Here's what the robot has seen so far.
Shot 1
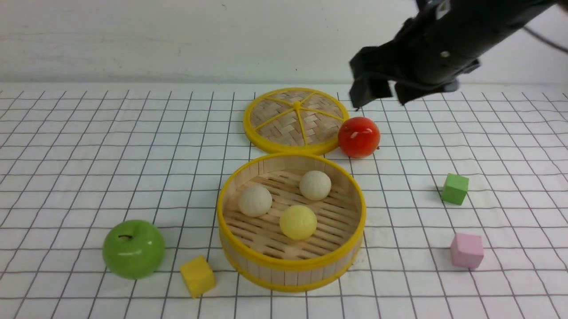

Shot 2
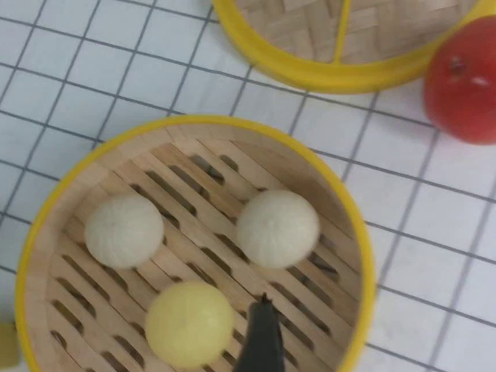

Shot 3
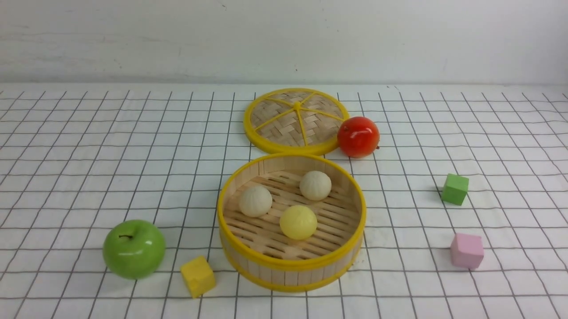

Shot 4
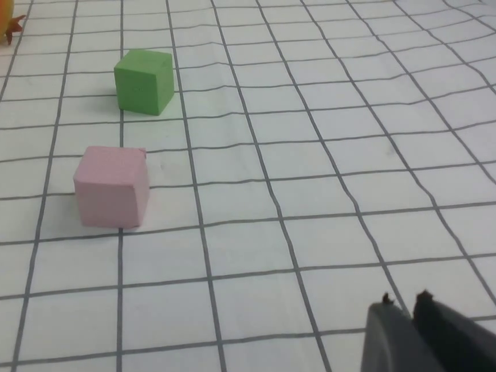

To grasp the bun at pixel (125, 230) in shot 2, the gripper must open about 5 cm.
